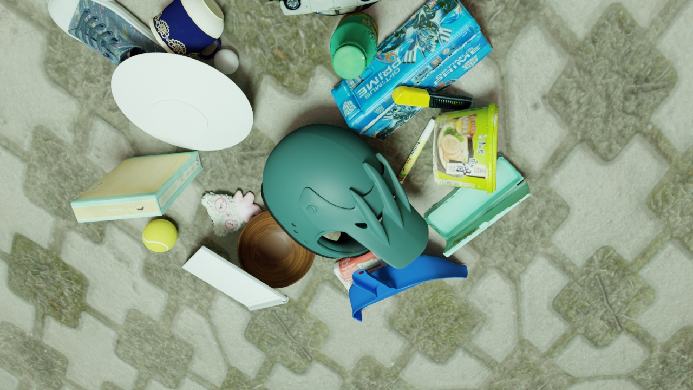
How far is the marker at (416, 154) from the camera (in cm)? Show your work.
Opposite edges: (435, 118), (399, 181)
Physical size across the view ~ 12.9 cm
Size in the image = sqrt((435 - 399)**2 + (181 - 118)**2) = 73 px
Focal length ~ 500 px
Distance = focal length * physical size / size in the image = 500 * 12.9 / 73 = 88.4 cm
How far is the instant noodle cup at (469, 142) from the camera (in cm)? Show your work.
Opposite edges: (490, 103), (490, 192)
Physical size across the view ~ 14.5 cm
Size in the image = 192 - 103 = 89 px
Distance = focal length * physical size / size in the image = 500 * 14.5 / 89 = 81.5 cm
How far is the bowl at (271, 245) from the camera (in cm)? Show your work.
Opposite edges: (243, 228), (299, 280)
Physical size across the view ~ 14.8 cm
Size in the image = sqrt((299 - 243)**2 + (280 - 228)**2) = 76 px
Distance = focal length * physical size / size in the image = 500 * 14.8 / 76 = 97.4 cm
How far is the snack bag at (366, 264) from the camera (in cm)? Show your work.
Opposite edges: (338, 279), (374, 254)
Physical size across the view ~ 8.8 cm
Size in the image = sqrt((374 - 338)**2 + (279 - 254)**2) = 44 px
Distance = focal length * physical size / size in the image = 500 * 8.8 / 44 = 100.0 cm
